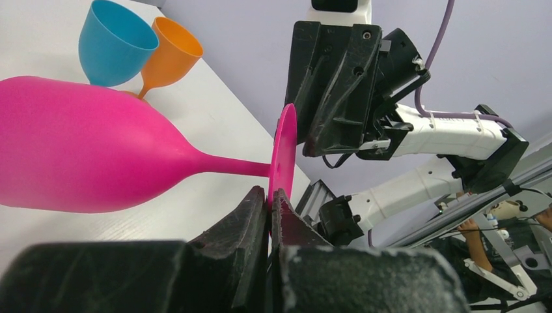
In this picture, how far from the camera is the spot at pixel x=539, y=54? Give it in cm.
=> 62.9 cm.
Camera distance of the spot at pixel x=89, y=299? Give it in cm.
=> 3.1 cm.
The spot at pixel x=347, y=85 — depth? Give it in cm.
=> 20.5 cm.
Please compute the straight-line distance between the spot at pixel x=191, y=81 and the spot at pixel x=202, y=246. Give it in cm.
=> 71.0 cm.
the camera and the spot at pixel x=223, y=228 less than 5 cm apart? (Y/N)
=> N.
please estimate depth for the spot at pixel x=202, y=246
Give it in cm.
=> 7.4 cm.
